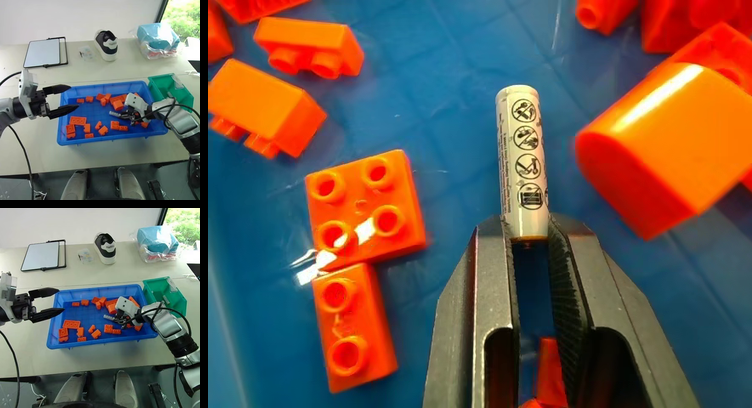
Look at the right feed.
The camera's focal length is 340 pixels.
the rounded orange block at (671, 144) further than 5.8 centimeters from cam
A) Yes
B) No

A

Estimate, in the real 3D scene, the distance from the spot at pixel (402, 193) to the rounded orange block at (671, 144).
A) 16 centimeters
B) 7 centimeters

B

Measure how much further back the spot at pixel (517, 184) is relative to the spot at pixel (574, 382).
A) 6 centimeters
B) 23 centimeters
C) 12 centimeters
D) 3 centimeters

D

How far does the spot at pixel (285, 149) lie from the point of view of this shot?
A) 11 centimeters
B) 24 centimeters

A

Let me know the depth of the spot at pixel (366, 179).
A) 6 centimeters
B) 10 centimeters

B

what depth is the spot at pixel (680, 52) at
A) 10 centimeters
B) 3 centimeters
C) 5 centimeters

A

Please report the distance between the lens and the spot at pixel (402, 193).
A) 111 centimeters
B) 50 centimeters
C) 10 centimeters
D) 23 centimeters

C

